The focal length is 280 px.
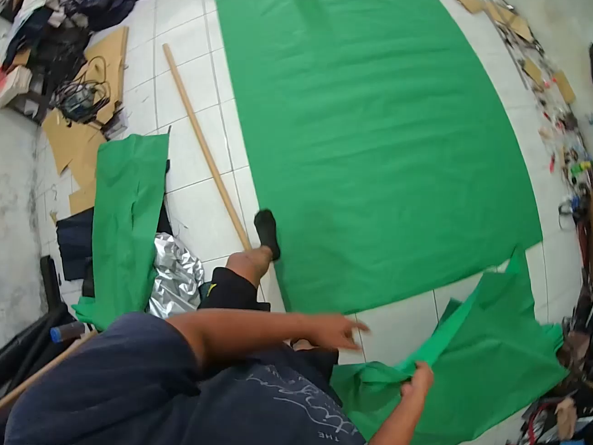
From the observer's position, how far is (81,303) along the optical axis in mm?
1132

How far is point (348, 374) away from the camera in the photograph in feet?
1.757

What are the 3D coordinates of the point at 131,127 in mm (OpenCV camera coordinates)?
(-991, -574, 1401)

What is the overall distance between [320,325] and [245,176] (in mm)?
983

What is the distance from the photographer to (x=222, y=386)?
0.214 meters

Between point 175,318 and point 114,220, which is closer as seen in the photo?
point 175,318

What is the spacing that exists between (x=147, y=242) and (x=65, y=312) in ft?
3.528

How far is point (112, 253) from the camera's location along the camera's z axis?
3.706 feet

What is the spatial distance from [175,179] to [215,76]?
613 millimetres

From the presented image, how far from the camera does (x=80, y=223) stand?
1427 millimetres

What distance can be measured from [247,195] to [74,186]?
1244 millimetres

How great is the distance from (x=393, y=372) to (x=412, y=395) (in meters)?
0.088

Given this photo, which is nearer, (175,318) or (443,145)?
(175,318)

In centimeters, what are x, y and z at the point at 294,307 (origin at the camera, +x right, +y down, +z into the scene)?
(-0.8, 38.9, 125.0)

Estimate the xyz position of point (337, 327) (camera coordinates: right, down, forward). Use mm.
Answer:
(75, 191, 486)

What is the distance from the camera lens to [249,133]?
128.9 cm

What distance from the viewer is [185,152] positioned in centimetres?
137.0

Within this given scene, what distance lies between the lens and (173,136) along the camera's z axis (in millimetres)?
1387

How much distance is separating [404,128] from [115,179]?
1.481 metres

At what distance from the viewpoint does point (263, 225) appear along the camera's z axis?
1214mm
